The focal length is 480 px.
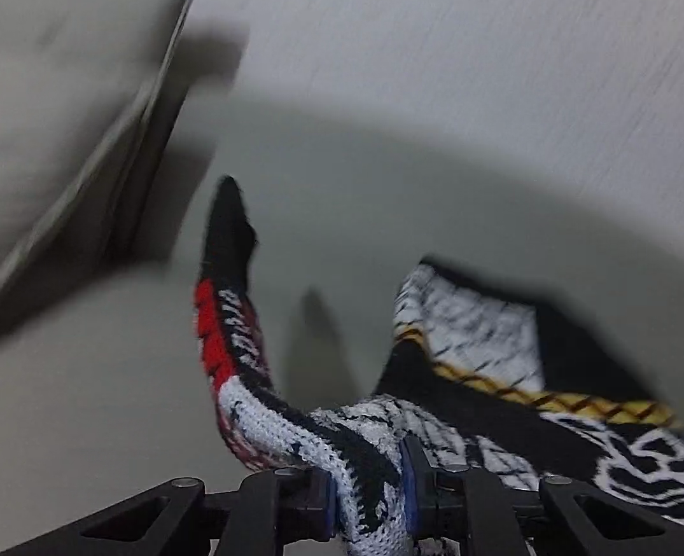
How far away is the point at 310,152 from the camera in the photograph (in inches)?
25.17

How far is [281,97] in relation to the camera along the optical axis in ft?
2.424

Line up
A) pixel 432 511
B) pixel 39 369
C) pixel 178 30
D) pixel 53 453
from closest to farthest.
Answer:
pixel 432 511, pixel 53 453, pixel 39 369, pixel 178 30

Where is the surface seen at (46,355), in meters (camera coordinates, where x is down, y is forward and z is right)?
(0.074, 0.442, -0.324)

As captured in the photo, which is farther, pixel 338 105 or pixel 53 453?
pixel 338 105

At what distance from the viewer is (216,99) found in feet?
2.205

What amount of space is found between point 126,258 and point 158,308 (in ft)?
0.526

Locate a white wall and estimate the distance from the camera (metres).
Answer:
(500,48), 0.620 metres

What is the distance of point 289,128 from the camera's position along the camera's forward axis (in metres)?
0.647

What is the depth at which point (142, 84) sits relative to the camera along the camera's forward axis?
21.76 inches

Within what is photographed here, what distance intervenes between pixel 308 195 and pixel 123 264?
0.297 meters

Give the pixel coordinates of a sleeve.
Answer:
[230, 295]

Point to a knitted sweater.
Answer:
(576, 430)

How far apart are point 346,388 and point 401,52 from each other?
0.497 metres

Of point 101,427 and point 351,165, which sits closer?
point 101,427

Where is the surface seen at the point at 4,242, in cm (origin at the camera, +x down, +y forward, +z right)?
(-5.5, 45.2, -39.2)

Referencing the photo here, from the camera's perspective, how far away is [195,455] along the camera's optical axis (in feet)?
1.245

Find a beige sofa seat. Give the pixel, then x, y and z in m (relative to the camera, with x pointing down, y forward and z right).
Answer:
[72,398], at (0.108, 0.400, -0.265)

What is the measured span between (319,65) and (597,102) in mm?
429

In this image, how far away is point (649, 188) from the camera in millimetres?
618

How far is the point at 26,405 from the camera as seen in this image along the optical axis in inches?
14.62
